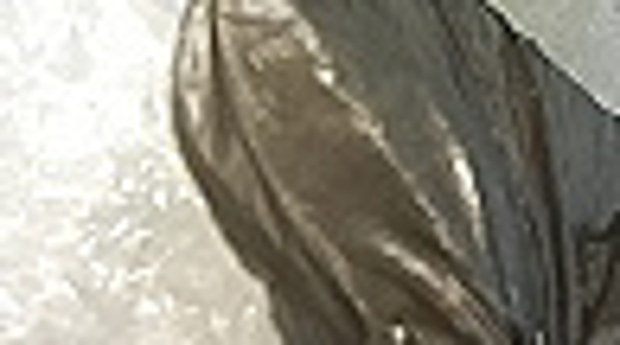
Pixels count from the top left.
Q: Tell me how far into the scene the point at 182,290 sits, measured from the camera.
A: 15.8 cm.
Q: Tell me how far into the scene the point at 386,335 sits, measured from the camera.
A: 12.0 cm.
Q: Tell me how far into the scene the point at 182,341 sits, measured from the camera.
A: 15.8 cm.
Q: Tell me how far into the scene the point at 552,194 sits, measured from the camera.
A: 13.3 cm.
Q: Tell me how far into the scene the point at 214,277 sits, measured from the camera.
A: 15.8 cm.
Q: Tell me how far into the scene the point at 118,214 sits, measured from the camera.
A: 15.9 cm.
